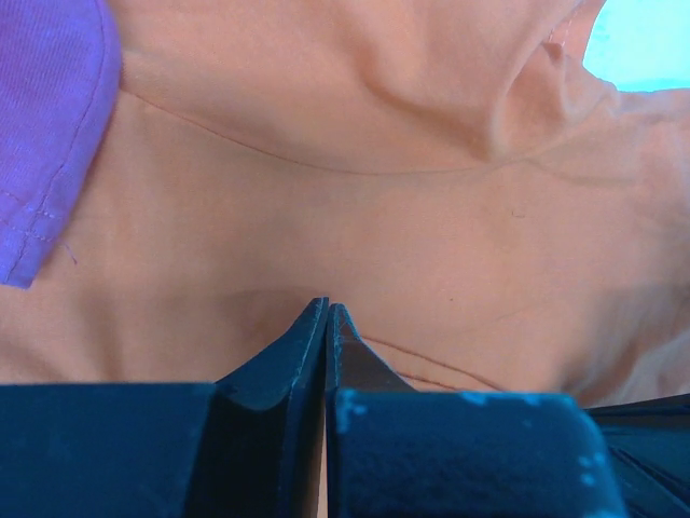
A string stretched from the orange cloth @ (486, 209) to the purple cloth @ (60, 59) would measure 14.8 cm.
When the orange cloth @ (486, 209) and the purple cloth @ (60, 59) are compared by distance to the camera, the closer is the purple cloth.
